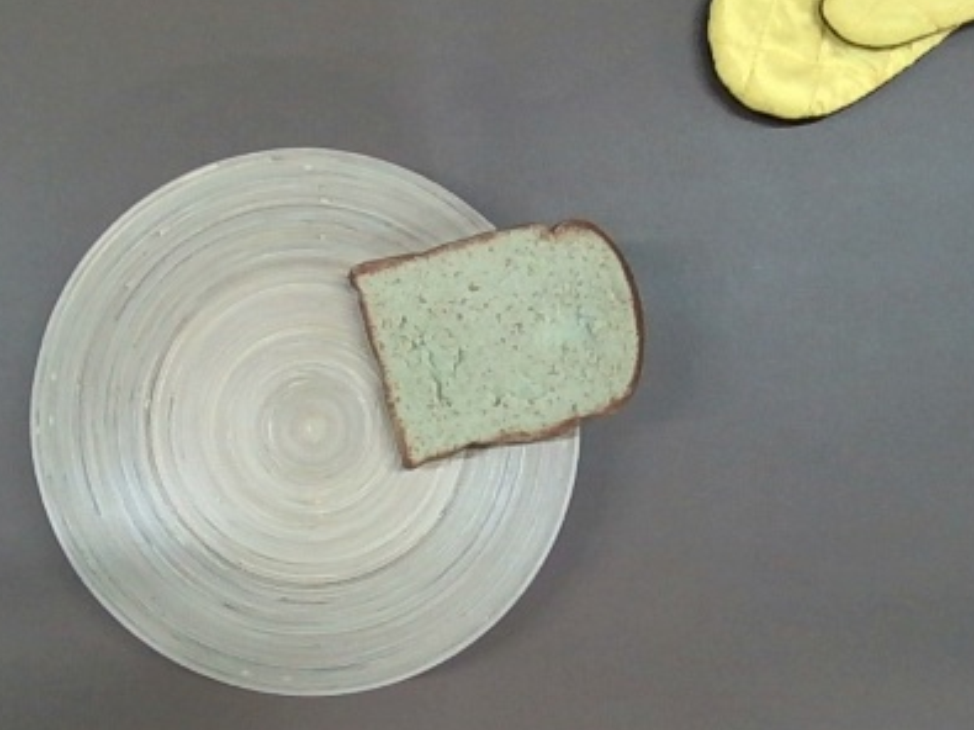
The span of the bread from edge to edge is 5.5 inches.
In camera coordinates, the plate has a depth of 21.9 inches.
